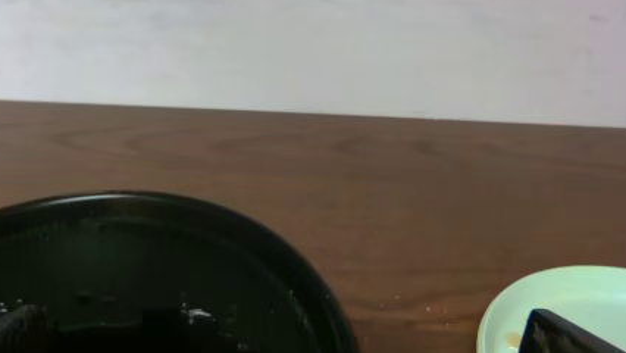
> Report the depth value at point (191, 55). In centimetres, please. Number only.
58
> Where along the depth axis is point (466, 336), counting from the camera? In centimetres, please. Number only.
32
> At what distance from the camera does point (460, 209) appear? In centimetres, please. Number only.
45
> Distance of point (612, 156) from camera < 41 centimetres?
No
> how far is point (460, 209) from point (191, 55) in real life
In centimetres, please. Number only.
36
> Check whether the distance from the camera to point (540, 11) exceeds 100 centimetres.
No
